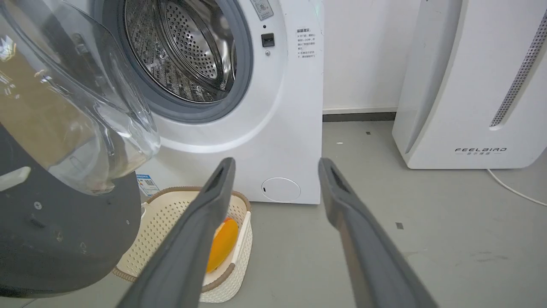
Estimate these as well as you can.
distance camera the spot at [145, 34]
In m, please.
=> ~0.585 meters
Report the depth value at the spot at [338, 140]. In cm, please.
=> ~90.4 centimeters
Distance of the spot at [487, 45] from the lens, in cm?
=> ~43.2 centimeters
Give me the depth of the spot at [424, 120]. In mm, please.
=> ~621 millimeters
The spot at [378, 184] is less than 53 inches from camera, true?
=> yes
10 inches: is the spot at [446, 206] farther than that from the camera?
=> yes
